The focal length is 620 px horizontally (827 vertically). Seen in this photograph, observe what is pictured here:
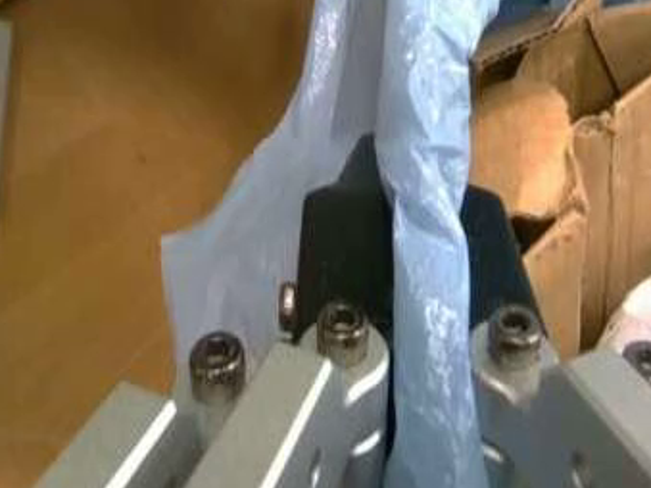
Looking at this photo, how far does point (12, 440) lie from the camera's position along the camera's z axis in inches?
32.33

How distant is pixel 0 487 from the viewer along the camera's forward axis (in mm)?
799

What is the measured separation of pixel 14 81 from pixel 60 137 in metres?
0.103

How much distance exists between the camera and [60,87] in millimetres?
1018

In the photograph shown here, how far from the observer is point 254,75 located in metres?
1.189

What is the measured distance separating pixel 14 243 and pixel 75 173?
0.123m

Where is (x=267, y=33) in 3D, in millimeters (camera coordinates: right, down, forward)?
(-116, -320, 1241)

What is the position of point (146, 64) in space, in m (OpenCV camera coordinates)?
(-0.319, -0.241, 1.101)

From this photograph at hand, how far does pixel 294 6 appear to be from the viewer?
129.7 cm

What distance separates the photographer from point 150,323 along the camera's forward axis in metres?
0.939

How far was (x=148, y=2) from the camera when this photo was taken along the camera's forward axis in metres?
1.151

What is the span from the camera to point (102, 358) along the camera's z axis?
35.38 inches

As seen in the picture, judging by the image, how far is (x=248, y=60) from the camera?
1198 millimetres

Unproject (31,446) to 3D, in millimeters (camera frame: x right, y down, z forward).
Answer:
(-380, 195, 826)
